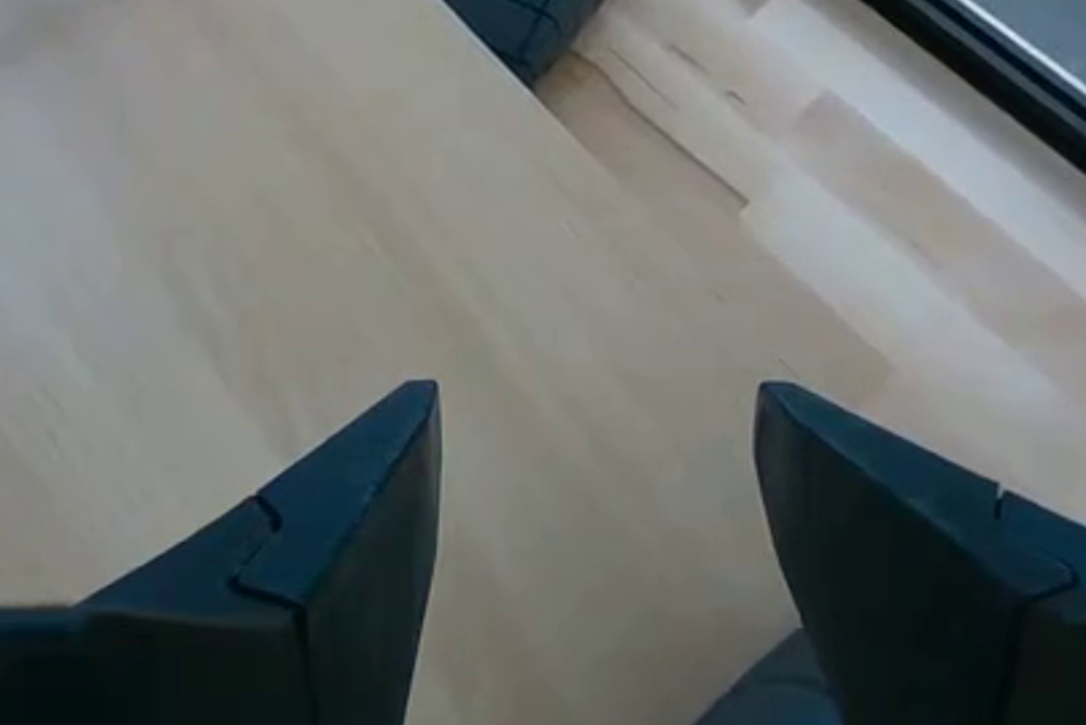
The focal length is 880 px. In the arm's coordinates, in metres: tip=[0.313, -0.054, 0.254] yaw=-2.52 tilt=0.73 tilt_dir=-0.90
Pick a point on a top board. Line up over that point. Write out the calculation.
Top board: at (596, 516)
Spot straight below the gripper: (600, 509)
Gap right in the image ≈ -0.001 m
Gap up in the image ≈ -0.001 m
Image right, in the arm's axes = (cos(yaw), sin(yaw)) = (cos(-2.52), sin(-2.52)) = (-0.813, -0.582)
Image up, in the arm's axes = (-sin(yaw), cos(yaw)) = (0.582, -0.813)
Move = gap right · image right + gap up · image up = -0.001 · (-0.813, -0.582) + (-0.001) · (0.582, -0.813) = (0.000, 0.001) m
Target = tip + move = (0.313, -0.054) + (0.000, 0.001) = (0.313, -0.053) m
Distance to move = √(0.000² + 0.001²) = 0.001 m
Already lined up (within 0.02 m)? 0.001 < 0.02, so yes
